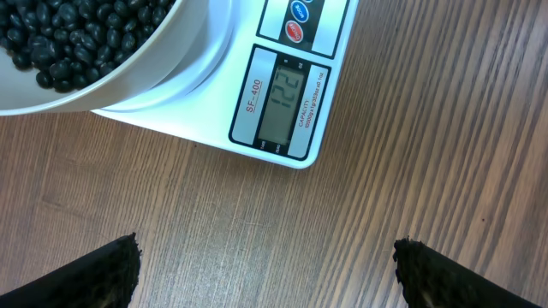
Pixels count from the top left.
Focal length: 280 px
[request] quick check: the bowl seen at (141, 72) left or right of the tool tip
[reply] Left.
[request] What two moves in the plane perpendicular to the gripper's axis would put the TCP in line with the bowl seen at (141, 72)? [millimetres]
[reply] It's 56 mm left and 52 mm up in the gripper's frame.
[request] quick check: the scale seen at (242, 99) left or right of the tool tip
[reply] Left.
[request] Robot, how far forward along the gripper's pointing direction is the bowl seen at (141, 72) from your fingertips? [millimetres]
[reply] That'd be 50 mm.
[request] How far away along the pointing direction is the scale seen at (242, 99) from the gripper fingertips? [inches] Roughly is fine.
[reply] 4 in from the fingertips.
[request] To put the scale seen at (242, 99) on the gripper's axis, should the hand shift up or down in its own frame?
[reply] It's up in the gripper's frame.
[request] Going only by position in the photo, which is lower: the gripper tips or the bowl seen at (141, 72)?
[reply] The gripper tips are lower in the photo.
